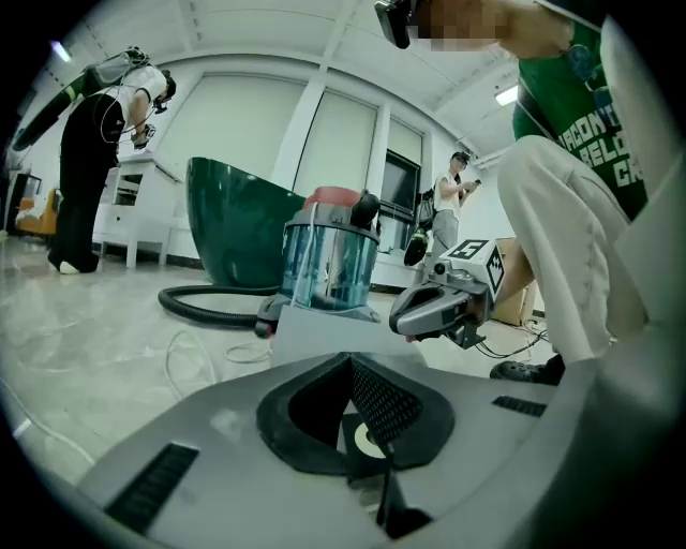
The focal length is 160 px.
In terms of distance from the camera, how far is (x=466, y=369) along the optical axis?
0.34m

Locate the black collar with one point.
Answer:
(370, 440)

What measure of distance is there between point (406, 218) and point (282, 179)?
1633 mm

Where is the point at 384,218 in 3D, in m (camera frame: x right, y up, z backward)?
(0.519, 0.742, -2.053)

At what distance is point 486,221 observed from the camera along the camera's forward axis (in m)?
2.32

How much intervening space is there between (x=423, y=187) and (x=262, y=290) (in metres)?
2.37

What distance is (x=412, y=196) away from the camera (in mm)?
2117

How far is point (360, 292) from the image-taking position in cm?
47.0

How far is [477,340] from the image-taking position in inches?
8.25

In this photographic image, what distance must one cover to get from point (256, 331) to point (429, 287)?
396mm

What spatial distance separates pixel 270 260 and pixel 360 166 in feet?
5.41

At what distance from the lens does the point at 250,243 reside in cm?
71.2

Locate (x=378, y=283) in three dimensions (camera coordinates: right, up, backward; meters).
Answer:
(0.363, -0.102, -1.711)

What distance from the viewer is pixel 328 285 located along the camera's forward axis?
417 mm

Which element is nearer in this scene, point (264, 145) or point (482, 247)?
point (482, 247)

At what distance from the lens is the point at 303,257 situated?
404 mm

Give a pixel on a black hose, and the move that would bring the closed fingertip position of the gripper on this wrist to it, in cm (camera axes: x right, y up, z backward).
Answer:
[207,315], offset (-36.2, -5.4, -22.8)

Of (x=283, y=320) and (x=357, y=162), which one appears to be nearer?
(x=283, y=320)

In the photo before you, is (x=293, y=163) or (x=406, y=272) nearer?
(x=293, y=163)
